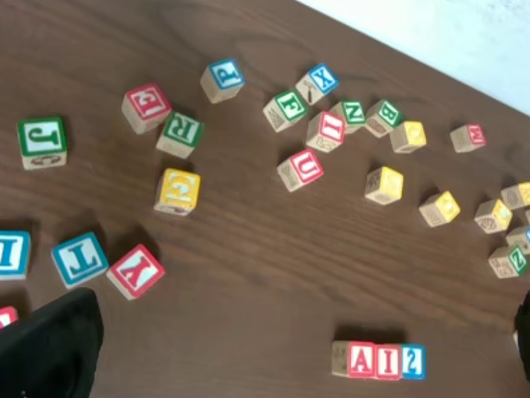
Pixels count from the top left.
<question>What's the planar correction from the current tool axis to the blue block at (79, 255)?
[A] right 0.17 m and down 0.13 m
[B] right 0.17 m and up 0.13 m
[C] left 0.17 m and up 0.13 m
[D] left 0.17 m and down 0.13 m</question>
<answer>D</answer>
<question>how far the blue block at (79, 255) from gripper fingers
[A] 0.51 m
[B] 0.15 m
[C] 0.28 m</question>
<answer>C</answer>
